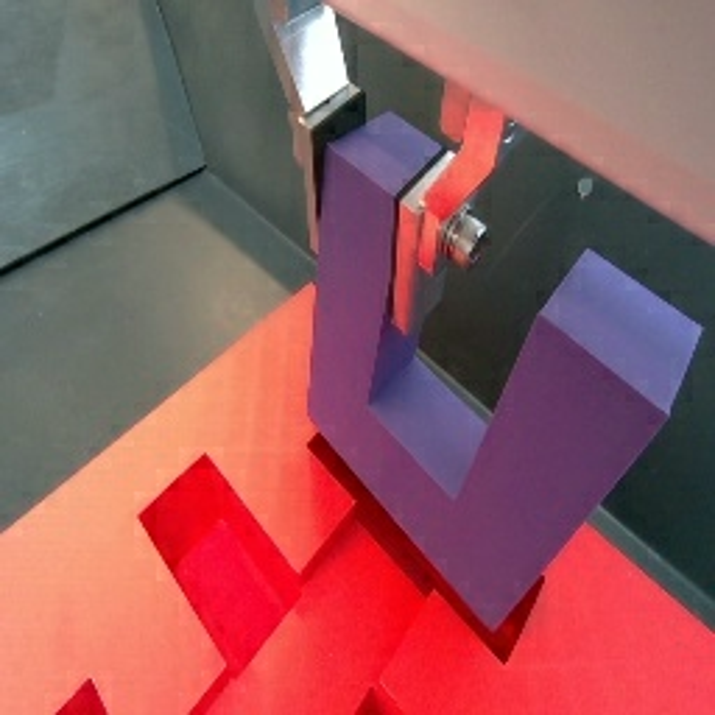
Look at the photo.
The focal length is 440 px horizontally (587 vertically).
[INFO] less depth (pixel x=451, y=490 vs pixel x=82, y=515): pixel x=451, y=490
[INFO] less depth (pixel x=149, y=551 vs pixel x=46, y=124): pixel x=149, y=551
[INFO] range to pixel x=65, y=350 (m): 0.293
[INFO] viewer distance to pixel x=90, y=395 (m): 0.274
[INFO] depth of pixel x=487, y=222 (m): 0.262
